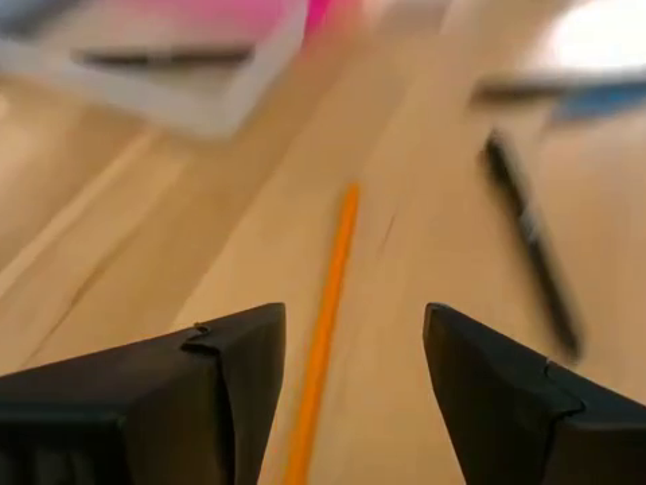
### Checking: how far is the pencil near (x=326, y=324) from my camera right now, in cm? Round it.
19 cm

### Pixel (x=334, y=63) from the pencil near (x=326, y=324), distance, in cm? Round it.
21 cm

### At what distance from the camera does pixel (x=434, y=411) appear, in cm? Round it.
17 cm

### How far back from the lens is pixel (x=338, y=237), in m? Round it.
0.22 m

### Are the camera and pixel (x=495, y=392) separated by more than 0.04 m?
Yes

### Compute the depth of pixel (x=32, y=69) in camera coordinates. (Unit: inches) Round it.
11 in

